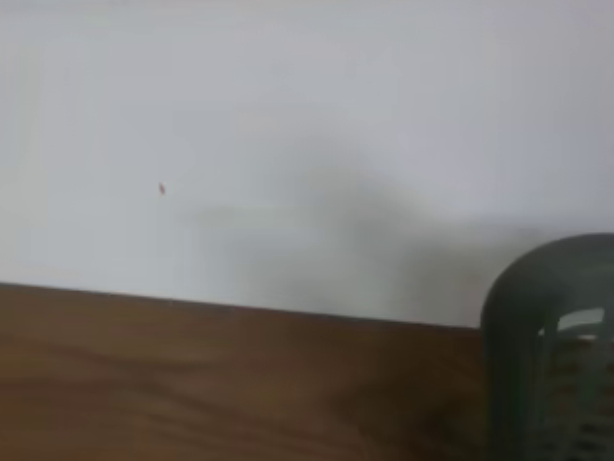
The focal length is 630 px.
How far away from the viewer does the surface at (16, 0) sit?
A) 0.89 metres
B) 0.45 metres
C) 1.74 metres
B

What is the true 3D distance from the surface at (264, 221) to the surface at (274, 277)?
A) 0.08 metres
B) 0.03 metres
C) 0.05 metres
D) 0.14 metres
A

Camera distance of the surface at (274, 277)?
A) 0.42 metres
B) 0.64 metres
B

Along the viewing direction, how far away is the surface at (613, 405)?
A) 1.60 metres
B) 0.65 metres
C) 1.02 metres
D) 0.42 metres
D

